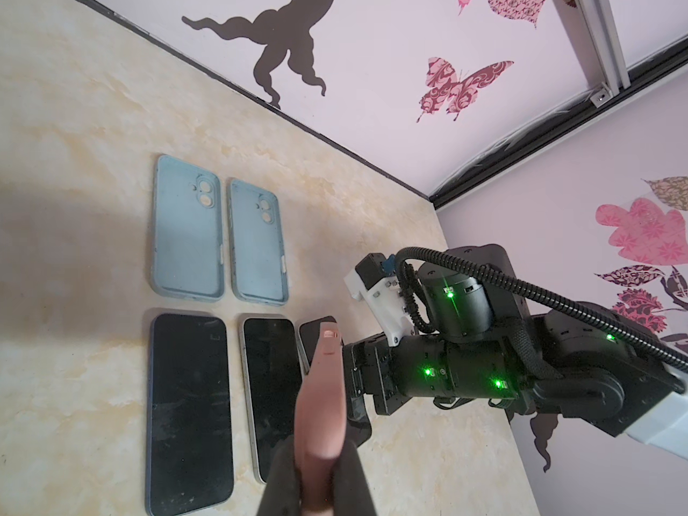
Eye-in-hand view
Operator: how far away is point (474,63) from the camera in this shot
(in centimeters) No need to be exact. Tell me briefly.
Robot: The distance between the lens and point (474,63) is 69 centimeters.
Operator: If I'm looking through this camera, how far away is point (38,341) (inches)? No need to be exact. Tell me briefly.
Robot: From where the picture was taken, point (38,341) is about 9 inches away.
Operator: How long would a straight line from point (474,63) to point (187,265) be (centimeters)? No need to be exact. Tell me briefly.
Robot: The direct distance between point (474,63) and point (187,265) works out to 62 centimeters.
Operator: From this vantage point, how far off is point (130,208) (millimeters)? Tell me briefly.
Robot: The camera is separated from point (130,208) by 327 millimeters.
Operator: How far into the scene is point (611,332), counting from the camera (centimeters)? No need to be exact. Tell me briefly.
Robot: Point (611,332) appears at a camera distance of 29 centimeters.
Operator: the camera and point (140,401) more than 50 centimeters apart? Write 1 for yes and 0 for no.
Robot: 0
